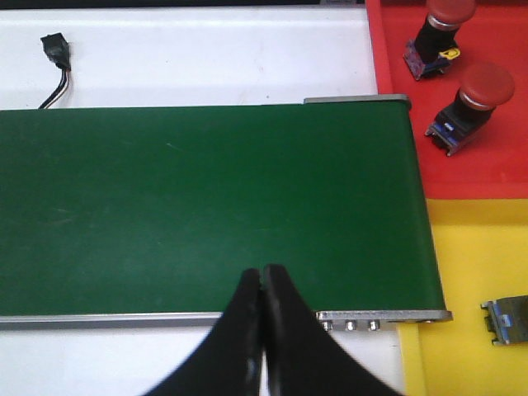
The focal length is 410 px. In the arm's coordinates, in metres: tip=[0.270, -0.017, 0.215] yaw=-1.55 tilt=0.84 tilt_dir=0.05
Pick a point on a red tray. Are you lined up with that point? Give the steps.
Red tray: at (488, 168)
Spot straight below the gripper: (281, 350)
Gap right in the image ≈ 0.183 m
Gap up in the image ≈ 0.150 m
Image right, in the arm's axes = (cos(yaw), sin(yaw)) = (cos(-1.55), sin(-1.55)) = (0.021, -1.000)
Image up, in the arm's axes = (-sin(yaw), cos(yaw)) = (1.000, 0.021)
Move = gap right × image right + gap up × image up = 0.183 × (0.021, -1.000) + 0.150 × (1.000, 0.021) = (0.154, -0.180) m
Goal = tip + move = (0.270, -0.017) + (0.154, -0.180) = (0.424, -0.197) m
Distance to move = √(0.154² + (-0.180)²) = 0.237 m
Lined up (within 0.02 m)? 0.237 ≥ 0.02, so no
